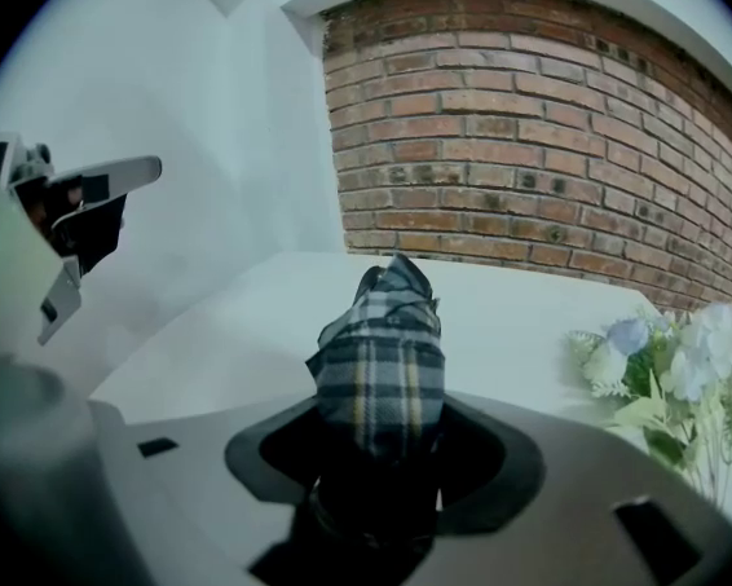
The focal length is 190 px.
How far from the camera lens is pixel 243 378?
177 millimetres

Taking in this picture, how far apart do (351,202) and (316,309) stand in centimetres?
42.1

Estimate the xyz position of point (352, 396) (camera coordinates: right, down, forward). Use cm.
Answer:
(-0.5, 4.0, 6.9)

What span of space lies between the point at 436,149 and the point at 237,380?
57.8 centimetres

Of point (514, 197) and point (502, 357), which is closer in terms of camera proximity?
point (502, 357)

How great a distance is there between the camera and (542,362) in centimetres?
14.6

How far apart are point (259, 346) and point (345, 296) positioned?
12.9 centimetres

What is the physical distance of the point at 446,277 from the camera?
293mm

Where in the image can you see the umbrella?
(380, 352)

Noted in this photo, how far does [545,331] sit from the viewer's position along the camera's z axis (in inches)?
6.86

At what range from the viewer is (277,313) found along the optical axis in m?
0.259

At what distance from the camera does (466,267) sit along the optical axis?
0.311 metres

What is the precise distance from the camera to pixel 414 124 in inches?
15.01

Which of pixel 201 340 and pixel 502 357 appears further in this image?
pixel 201 340

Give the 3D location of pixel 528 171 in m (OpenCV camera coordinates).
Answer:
(0.376, -0.289, 0.327)

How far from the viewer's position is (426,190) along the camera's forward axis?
18.00 inches

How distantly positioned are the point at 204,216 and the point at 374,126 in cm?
45.2

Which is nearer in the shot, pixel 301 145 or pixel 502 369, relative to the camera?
pixel 502 369
